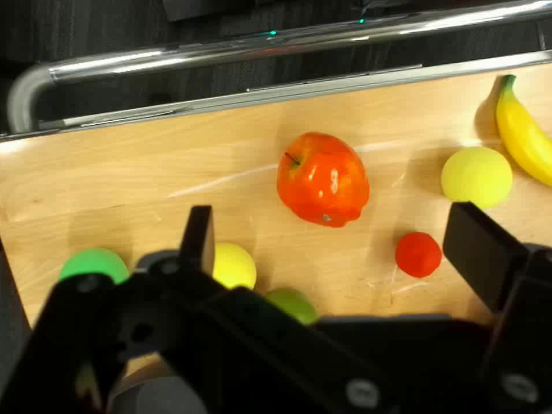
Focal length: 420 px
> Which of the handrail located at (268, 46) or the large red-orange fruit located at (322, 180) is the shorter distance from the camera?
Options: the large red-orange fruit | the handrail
the large red-orange fruit
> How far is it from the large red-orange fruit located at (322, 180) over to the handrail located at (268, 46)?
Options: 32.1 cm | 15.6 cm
15.6 cm
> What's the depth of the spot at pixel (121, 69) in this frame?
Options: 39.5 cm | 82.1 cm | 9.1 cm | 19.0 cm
39.5 cm
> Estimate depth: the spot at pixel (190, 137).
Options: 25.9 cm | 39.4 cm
39.4 cm
